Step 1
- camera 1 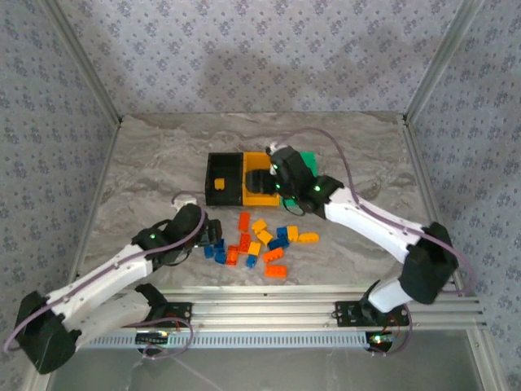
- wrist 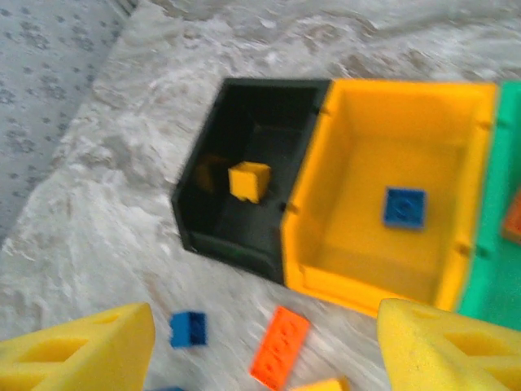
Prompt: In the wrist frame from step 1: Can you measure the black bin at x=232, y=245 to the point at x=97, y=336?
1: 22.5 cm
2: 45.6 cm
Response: 1

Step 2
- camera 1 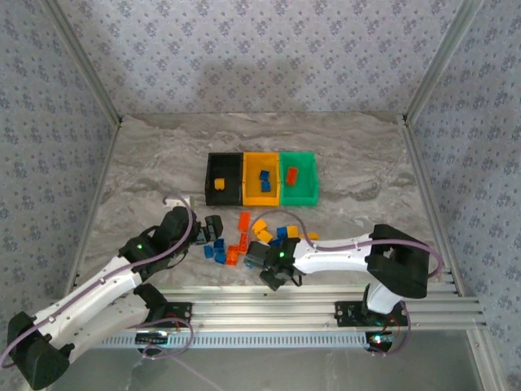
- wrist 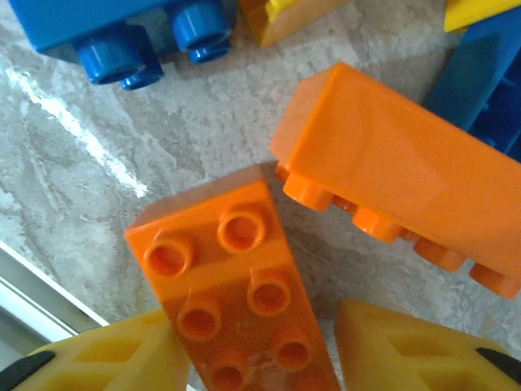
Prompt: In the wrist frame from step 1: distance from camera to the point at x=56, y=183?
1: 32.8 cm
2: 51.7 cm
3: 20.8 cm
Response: 2

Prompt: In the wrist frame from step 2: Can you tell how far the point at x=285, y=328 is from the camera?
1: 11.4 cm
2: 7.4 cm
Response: 2

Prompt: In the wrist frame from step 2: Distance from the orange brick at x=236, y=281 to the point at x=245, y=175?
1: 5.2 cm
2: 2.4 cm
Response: 2

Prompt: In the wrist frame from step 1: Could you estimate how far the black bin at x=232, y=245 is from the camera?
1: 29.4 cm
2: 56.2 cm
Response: 1

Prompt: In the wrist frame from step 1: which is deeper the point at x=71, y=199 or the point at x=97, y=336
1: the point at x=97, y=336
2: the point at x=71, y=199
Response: 2

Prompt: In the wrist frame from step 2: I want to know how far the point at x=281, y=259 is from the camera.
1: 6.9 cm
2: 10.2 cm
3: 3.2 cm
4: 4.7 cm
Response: 1

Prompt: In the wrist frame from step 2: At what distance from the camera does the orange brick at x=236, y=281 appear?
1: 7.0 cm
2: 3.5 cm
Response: 1

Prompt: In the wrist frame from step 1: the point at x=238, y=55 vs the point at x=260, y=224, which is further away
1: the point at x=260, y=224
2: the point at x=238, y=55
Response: 2

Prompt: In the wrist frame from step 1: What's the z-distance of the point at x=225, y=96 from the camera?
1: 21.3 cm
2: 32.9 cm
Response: 2

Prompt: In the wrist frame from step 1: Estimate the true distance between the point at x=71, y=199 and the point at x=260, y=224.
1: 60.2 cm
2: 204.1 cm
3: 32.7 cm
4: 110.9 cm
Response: 3

